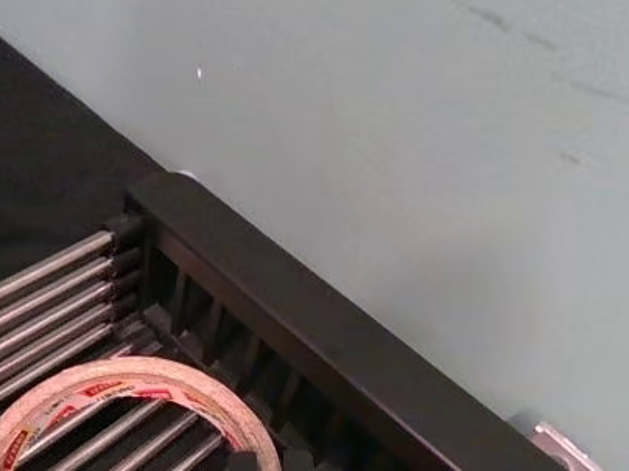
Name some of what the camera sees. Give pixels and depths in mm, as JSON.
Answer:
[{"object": "black box", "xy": [369, 367], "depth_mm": 224}]

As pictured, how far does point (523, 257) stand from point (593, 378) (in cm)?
6.4

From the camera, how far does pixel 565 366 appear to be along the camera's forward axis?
0.960 feet

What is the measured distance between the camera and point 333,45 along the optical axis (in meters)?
0.310

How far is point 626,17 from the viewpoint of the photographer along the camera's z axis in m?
0.229

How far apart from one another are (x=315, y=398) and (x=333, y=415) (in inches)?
0.48

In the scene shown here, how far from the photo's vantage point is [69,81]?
479mm

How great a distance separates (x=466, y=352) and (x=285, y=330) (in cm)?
13.3

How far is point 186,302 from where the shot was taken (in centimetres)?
28.0

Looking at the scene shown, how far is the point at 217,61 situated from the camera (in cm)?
36.6

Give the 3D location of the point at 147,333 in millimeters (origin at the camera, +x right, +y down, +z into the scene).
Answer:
(-84, 49, 298)

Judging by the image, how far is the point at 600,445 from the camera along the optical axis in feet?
0.970

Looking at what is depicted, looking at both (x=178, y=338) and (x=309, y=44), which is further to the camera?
(x=309, y=44)

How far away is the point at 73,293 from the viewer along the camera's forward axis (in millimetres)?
263

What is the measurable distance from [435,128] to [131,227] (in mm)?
145

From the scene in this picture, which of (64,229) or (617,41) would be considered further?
(64,229)

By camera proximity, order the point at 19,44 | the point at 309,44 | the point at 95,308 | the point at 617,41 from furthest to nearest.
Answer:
the point at 19,44, the point at 309,44, the point at 95,308, the point at 617,41

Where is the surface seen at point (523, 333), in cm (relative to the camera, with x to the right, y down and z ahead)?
(9.9, 4.7, 30.0)
